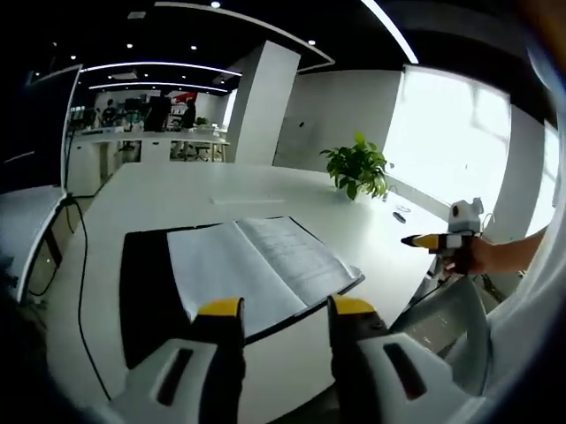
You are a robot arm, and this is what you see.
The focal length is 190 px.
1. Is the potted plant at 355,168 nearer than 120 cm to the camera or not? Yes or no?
yes
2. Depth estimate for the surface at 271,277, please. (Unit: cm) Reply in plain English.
It's about 33.1 cm away.
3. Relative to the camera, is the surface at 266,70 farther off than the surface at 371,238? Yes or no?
yes
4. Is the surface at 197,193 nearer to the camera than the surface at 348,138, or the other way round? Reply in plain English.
The surface at 197,193 is closer to the camera.
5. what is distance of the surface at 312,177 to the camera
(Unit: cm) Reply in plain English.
Maybe 132.3 cm.
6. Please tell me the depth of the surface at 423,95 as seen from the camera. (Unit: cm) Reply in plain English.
167.4 cm from the camera.
